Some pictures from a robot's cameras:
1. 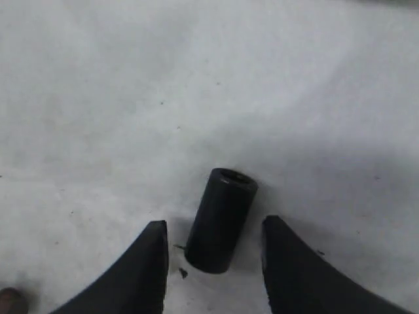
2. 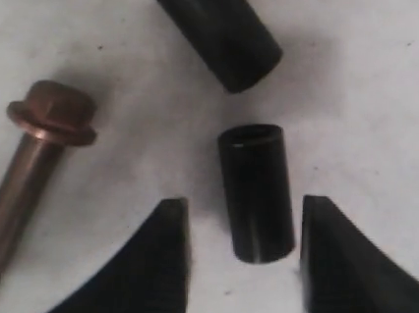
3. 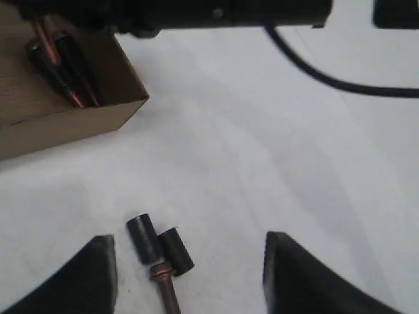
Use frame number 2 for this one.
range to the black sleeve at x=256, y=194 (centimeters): 12.6
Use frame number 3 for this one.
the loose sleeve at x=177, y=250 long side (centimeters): 3.5
